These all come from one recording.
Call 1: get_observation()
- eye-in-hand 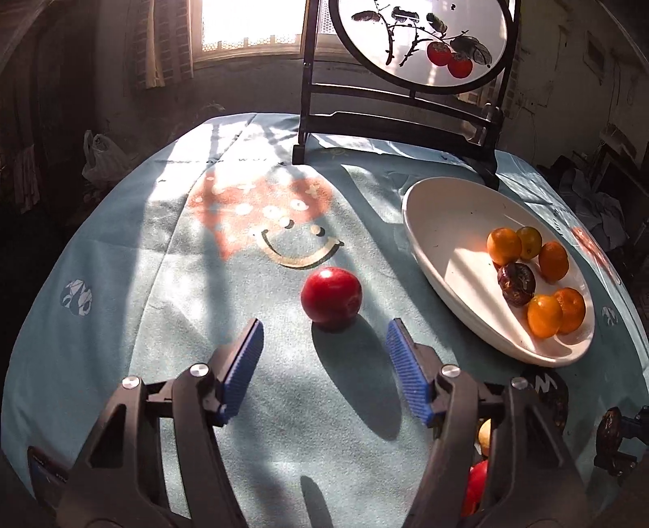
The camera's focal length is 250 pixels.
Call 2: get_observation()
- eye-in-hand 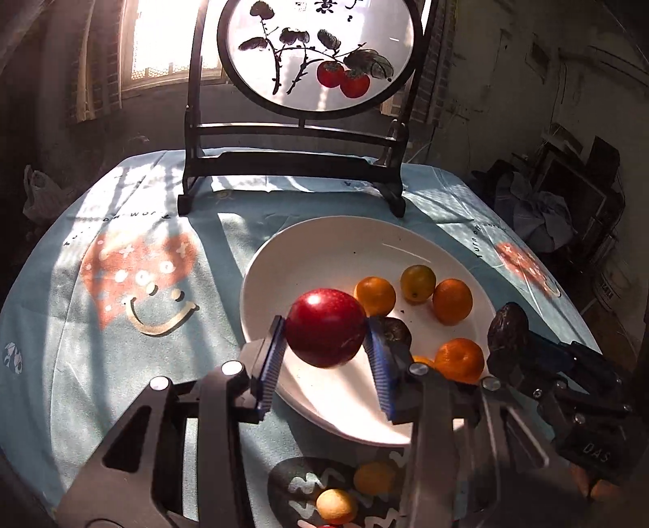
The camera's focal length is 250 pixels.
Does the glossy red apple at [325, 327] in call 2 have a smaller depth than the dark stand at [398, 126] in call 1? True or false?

true

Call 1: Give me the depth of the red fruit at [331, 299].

about 0.149 metres

